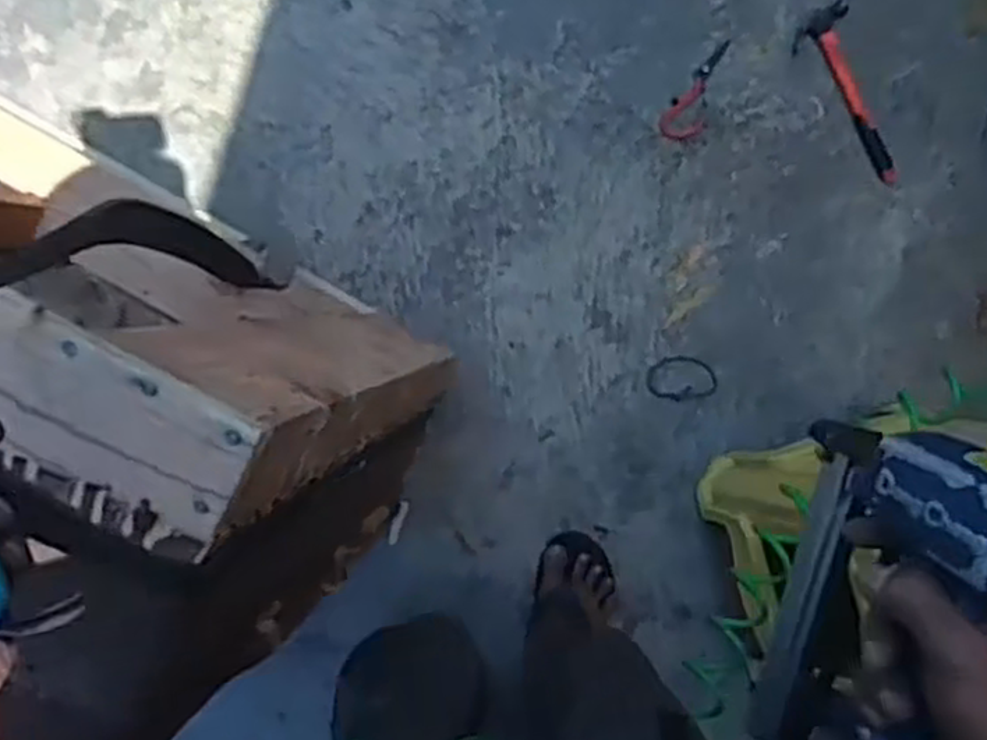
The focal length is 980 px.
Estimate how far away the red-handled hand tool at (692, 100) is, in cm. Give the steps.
Edges: (731, 42), (661, 136)
Physical size across the view: about 16.9 cm
Size in the image = sqrt((731 - 661)^2 + (136 - 42)^2) = 117 px
Distance from the camera = focal length * physical size / size in the image = 980 * 16.9 / 117 = 141.6 cm
